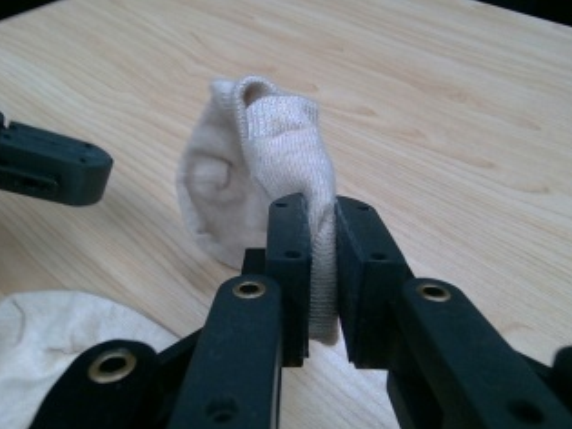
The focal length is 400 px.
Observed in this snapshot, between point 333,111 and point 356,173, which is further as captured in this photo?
point 333,111

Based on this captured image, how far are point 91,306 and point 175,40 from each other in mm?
255

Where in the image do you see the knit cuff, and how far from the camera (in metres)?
(287, 149), 0.117 metres

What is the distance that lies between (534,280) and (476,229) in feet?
0.120

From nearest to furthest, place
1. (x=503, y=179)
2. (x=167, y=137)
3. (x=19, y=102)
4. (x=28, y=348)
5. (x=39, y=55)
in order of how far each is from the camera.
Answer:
1. (x=28, y=348)
2. (x=503, y=179)
3. (x=167, y=137)
4. (x=19, y=102)
5. (x=39, y=55)

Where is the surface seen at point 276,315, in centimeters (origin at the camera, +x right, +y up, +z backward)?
(-0.1, -1.6, -6.4)

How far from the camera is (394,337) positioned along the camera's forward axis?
0.252 feet

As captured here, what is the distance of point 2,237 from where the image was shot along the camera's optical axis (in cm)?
20.6

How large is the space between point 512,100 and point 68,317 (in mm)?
315

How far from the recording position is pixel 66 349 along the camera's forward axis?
0.547 ft

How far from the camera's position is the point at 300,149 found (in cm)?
11.8

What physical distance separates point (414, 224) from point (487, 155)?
81 millimetres

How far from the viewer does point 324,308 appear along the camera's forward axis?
0.094 m

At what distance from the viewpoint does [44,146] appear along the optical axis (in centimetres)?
15.8

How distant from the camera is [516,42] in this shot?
13.67 inches

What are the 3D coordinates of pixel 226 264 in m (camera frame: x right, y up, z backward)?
(-0.030, -0.025, -0.196)

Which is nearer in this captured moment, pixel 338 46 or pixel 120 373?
pixel 120 373

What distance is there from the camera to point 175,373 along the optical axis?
0.064 meters
